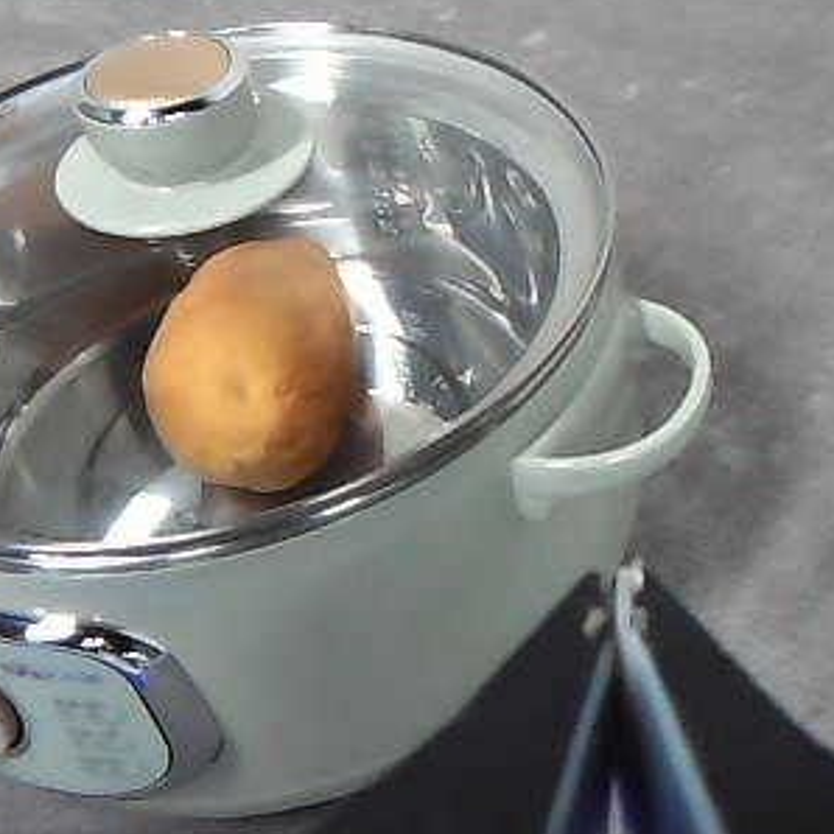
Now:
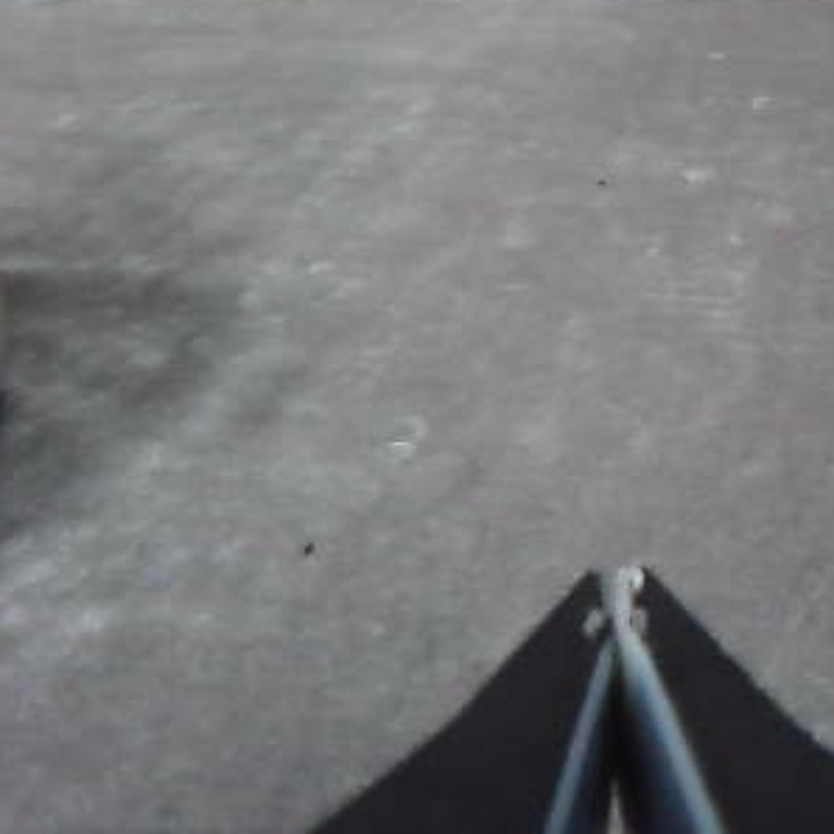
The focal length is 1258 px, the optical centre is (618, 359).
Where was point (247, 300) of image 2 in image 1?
[816, 404]
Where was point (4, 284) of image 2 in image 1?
hidden
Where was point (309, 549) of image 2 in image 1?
out of view
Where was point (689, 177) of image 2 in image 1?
out of view
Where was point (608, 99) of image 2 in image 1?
out of view
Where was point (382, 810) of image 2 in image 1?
on the gripper
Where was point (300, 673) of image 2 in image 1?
out of view
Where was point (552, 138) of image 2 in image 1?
out of view
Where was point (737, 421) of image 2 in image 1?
out of view
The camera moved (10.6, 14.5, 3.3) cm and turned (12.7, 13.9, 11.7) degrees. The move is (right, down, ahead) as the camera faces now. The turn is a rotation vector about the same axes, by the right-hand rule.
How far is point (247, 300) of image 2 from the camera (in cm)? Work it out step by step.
Same point in image 1: (816, 404)
Lens distortion: small
Corrected for the turn = (816, 404) rotated by (-12.7, -13.9, -11.7) degrees = (545, 677)
Disparity in y = 677 - 300 = 377 px
Pixels from centre = 677 - 359 = 318 px
Depth = (focal length * move down - pixels from centre * move ahead) / disparity = (1258 * 14.5 - 318 * 3.3) / 377 = (18241 - 1049.4) / 377 = 17191.6 / 377 = 45.6 cm
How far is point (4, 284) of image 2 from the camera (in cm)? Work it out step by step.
Same point in image 1: hidden, so can't triangulate
Depth: about 48.7 cm
